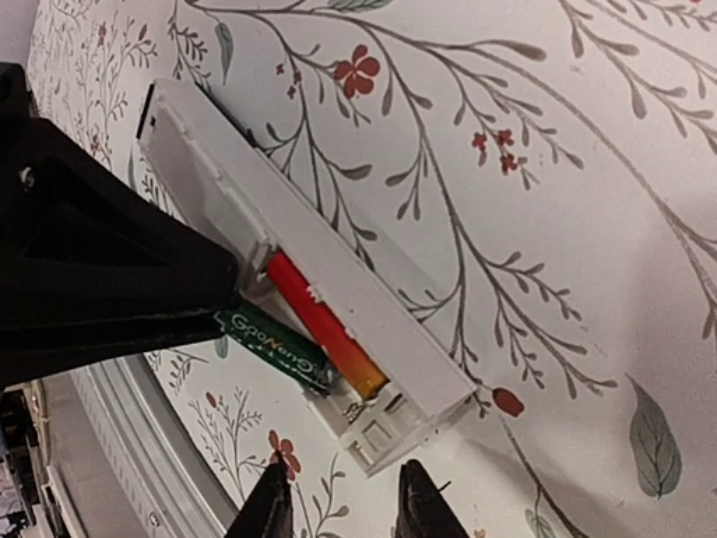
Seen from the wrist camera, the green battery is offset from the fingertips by 0.017 m left.
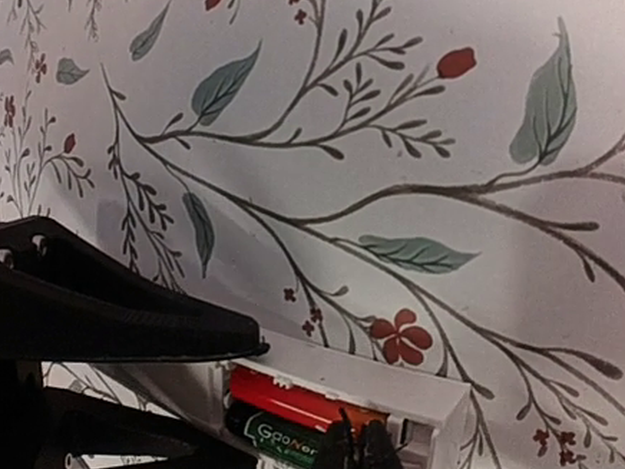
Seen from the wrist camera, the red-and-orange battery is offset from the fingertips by 0.012 m left.
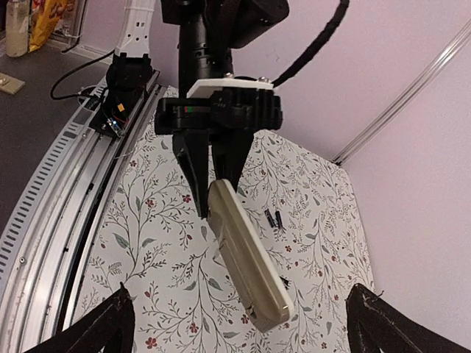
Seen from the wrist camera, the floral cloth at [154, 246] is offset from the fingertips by 0.138 m left.
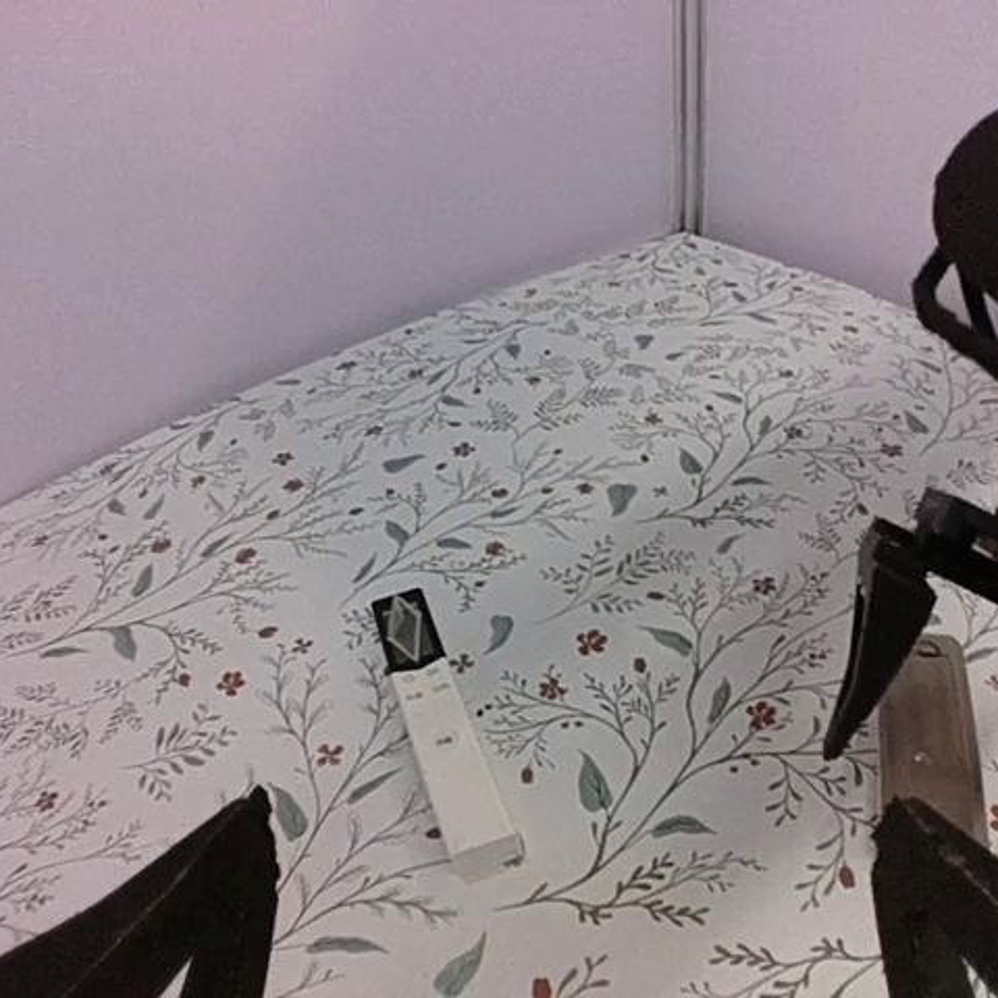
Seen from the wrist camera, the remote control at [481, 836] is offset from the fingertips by 0.037 m left.
